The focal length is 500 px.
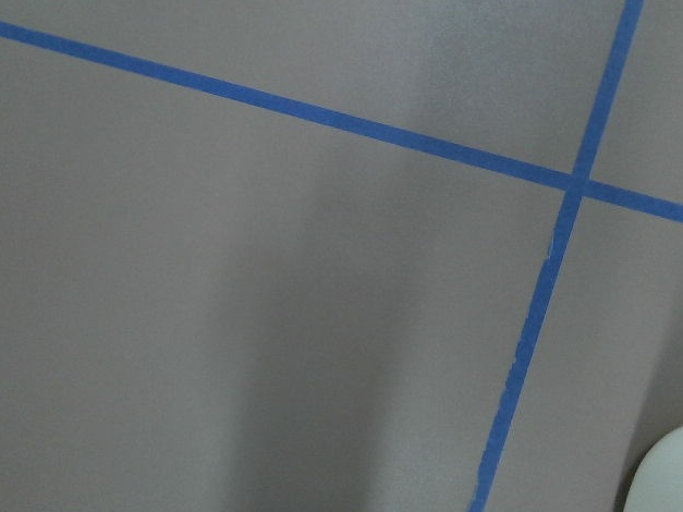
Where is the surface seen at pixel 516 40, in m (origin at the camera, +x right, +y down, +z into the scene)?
(0.104, -0.127, 0.297)

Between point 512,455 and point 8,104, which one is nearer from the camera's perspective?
point 512,455

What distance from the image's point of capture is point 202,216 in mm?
319

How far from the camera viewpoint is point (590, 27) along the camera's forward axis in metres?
0.292

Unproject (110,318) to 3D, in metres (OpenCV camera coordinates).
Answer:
(-0.149, 0.041, 0.326)

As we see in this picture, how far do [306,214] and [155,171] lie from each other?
0.103 meters

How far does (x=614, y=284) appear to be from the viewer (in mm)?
290

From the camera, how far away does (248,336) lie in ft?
1.034

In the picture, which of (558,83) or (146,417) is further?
(146,417)

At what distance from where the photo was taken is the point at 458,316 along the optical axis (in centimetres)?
30.0

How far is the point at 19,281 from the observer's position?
33.4 centimetres

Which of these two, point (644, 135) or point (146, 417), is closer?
point (644, 135)

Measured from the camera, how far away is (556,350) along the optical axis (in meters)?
0.294

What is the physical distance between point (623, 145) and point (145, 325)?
12.20 inches

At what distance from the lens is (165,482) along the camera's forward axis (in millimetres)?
321

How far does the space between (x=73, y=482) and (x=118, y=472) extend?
0.032 meters

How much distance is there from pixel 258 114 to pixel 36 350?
0.697ft

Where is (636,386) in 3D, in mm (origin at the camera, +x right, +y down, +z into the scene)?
(169, 75, 288)

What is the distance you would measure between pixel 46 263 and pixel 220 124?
14.8 cm

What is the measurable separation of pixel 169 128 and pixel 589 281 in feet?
0.897

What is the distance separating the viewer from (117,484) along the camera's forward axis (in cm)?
32.4
